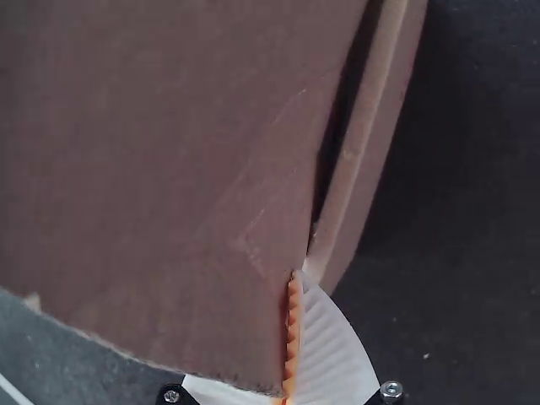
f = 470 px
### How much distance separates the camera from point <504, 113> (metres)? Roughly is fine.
Measured from the camera, point <504, 113> is 0.17 metres away.

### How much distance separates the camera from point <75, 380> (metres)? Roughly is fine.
Measured from the camera, point <75, 380> is 0.30 metres away.

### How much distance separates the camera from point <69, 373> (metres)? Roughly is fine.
Measured from the camera, point <69, 373> is 0.30 metres away.

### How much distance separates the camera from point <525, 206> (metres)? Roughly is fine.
Measured from the camera, point <525, 206> is 0.18 metres away.

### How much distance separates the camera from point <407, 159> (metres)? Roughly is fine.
Measured from the camera, point <407, 159> is 0.19 metres away.

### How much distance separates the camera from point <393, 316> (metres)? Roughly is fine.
Measured from the camera, point <393, 316> is 0.21 metres away.

